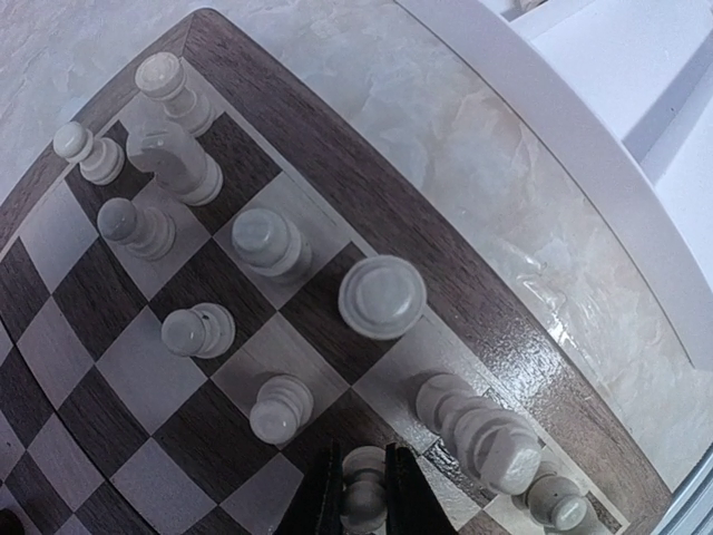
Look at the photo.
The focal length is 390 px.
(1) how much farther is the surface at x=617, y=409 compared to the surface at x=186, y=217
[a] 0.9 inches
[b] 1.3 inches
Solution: a
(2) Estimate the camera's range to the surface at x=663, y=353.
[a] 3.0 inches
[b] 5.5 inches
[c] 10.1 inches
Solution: b
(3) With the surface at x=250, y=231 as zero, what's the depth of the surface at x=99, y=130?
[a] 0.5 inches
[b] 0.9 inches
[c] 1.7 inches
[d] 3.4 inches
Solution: c
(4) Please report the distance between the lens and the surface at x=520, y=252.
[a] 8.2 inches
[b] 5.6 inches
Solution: b
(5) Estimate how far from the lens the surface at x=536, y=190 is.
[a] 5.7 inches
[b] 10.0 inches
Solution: a
